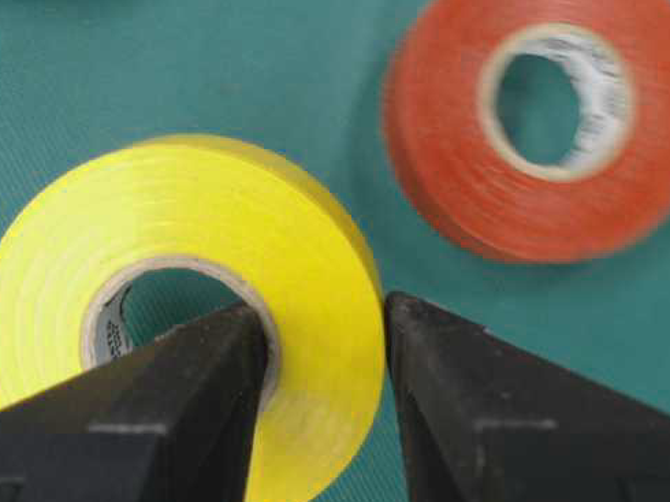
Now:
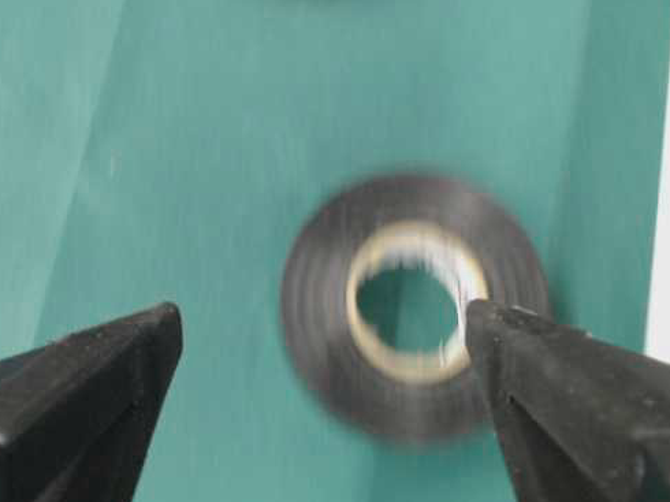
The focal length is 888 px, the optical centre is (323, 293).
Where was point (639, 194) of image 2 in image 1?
out of view
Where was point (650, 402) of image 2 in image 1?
on the gripper
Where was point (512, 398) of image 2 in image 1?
on the gripper
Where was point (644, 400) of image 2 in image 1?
on the gripper
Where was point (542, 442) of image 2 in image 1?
on the gripper
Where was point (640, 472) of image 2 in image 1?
on the gripper
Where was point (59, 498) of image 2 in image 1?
on the gripper
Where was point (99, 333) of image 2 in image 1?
on the gripper
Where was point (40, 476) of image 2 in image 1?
on the gripper
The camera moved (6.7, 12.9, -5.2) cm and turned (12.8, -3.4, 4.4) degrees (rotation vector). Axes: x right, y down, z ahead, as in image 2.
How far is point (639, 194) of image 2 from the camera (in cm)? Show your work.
Match in image 1: out of view, so can't triangulate
Estimated depth ≈ 26.0 cm
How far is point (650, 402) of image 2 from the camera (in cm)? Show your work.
Match in image 1: it moves with the camera, so can't triangulate
Estimated depth ≈ 9.7 cm
